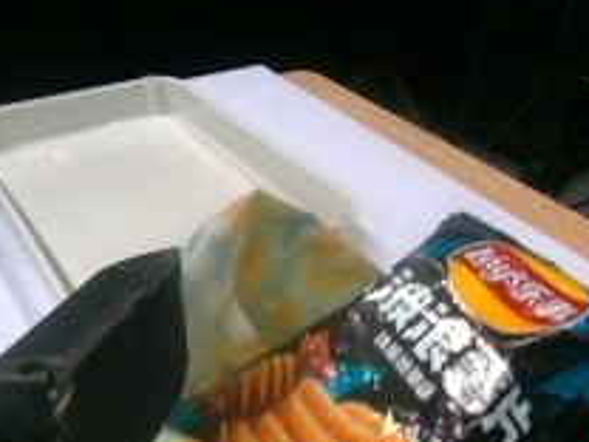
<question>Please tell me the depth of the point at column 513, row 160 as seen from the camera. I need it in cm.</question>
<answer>175.8 cm</answer>
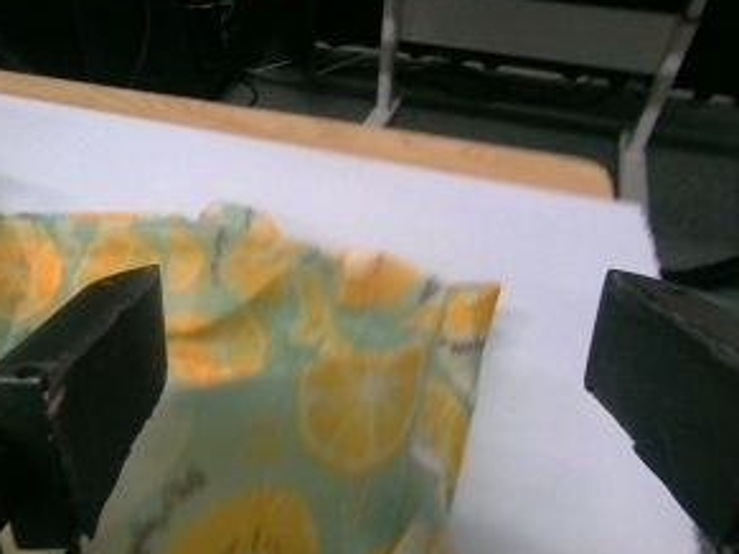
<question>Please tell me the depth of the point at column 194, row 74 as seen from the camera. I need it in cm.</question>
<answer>161.1 cm</answer>
